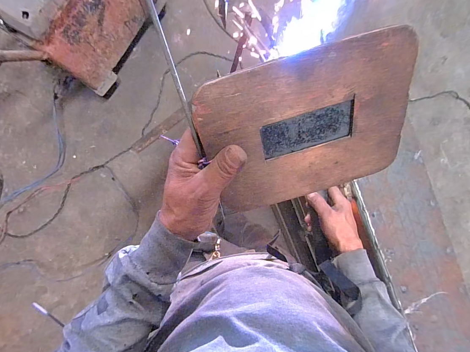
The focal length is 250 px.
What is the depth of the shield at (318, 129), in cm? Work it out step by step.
Opposite edges: (193, 121), (418, 51)
Actual size ~ 24.2 cm
Size in pixels = sqrt((418 - 193)**2 + (121 - 51)**2) = 236 px
Distance = focal length * actual size / size in pixels = 250 * 24.2 / 236 = 25.6 cm
